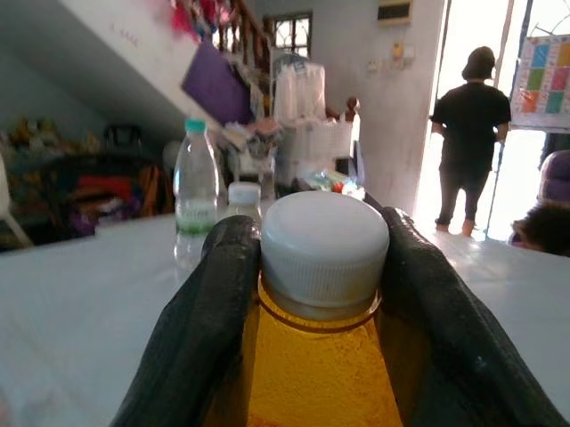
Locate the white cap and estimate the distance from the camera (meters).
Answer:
(323, 250), 0.069 meters

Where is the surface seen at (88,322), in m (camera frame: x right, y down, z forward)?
(-0.203, 0.116, 0.372)

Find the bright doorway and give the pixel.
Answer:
(516, 185)

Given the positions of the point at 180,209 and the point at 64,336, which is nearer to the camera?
the point at 64,336

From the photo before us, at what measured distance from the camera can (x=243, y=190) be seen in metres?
0.41

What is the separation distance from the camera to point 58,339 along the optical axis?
1.120 ft

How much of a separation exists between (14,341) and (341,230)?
1.280ft

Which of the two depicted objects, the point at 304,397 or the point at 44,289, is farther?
the point at 44,289

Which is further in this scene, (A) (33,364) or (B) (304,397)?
(A) (33,364)

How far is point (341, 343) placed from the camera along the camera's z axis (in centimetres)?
7.8

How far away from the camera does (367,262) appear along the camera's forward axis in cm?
7.0

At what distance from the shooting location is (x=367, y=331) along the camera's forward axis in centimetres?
7.8

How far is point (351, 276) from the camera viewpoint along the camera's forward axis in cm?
7.0

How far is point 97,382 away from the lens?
289 mm

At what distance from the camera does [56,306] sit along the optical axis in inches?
15.73

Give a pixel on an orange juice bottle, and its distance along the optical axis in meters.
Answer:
(312,374), 0.081 meters

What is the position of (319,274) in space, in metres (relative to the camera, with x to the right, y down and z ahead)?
(0.007, 0.012, 0.069)

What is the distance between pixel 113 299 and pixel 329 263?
0.42 meters

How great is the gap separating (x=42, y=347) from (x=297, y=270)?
0.36m
